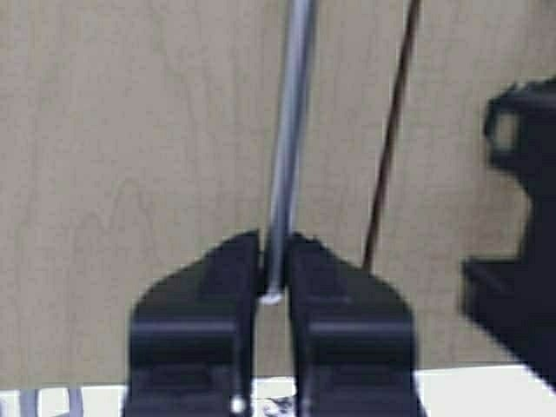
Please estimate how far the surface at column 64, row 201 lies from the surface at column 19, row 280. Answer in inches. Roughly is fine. 1 in
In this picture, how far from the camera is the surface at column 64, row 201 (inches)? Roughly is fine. 6 in
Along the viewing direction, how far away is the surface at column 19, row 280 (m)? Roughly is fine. 0.17 m
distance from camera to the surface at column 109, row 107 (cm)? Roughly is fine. 15 cm
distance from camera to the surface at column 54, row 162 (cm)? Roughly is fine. 16 cm
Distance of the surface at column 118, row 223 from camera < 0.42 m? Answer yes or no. yes
